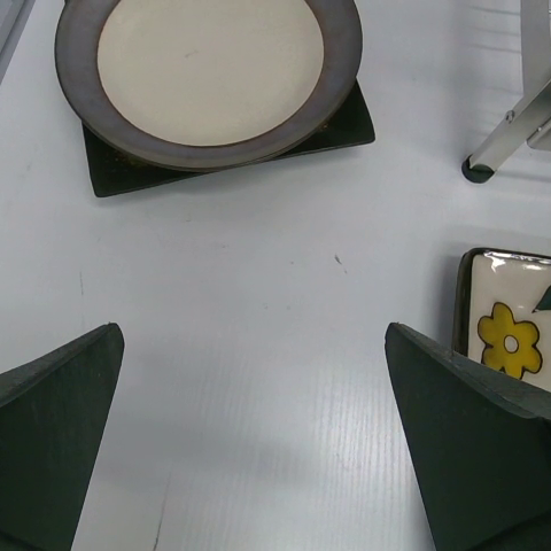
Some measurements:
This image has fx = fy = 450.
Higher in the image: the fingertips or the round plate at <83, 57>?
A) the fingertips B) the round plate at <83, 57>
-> B) the round plate at <83, 57>
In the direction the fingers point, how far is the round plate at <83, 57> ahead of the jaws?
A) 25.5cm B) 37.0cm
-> A) 25.5cm
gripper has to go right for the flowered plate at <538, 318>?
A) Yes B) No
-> A) Yes
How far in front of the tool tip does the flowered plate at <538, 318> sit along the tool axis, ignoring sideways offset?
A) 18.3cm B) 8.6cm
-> B) 8.6cm
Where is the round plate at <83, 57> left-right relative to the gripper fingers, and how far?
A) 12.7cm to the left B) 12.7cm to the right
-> A) 12.7cm to the left
